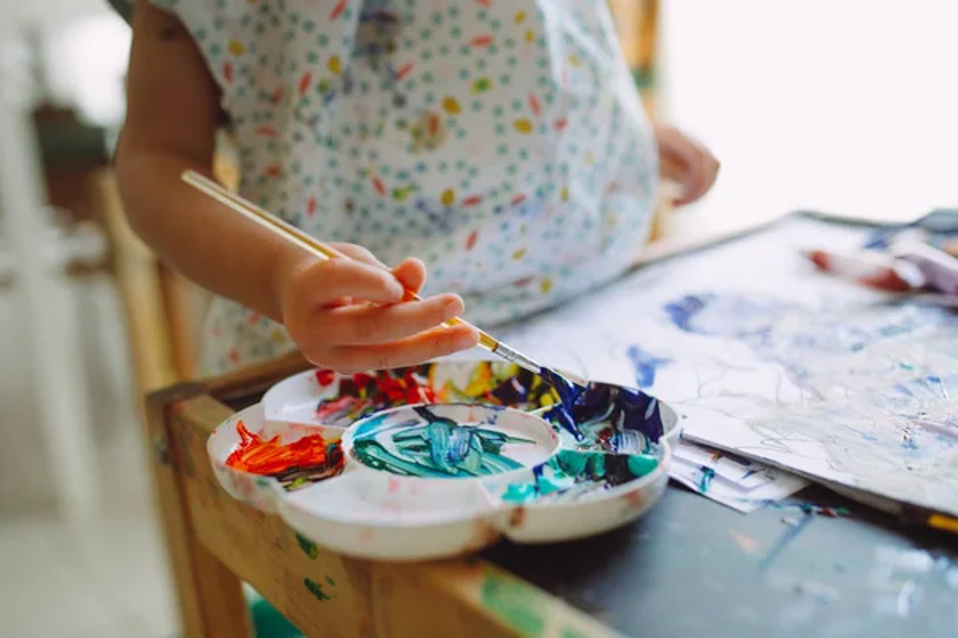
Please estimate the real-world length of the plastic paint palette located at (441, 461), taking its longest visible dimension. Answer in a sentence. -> The object referred to as the plastic paint palette located at (441, 461) is roughly 16.2 centimeters long.
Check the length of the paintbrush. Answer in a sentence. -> Along its longest axis, the paintbrush measures 18.3 centimeters.
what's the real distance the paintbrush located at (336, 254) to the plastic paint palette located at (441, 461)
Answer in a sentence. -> As the crow flies, the paintbrush located at (336, 254) to the plastic paint palette located at (441, 461) is 9.6 centimeters.
